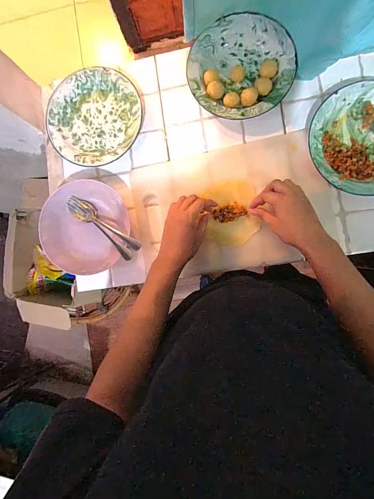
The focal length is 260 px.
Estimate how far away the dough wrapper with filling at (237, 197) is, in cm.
53.3
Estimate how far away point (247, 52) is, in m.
0.516
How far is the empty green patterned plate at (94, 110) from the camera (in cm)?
56.8
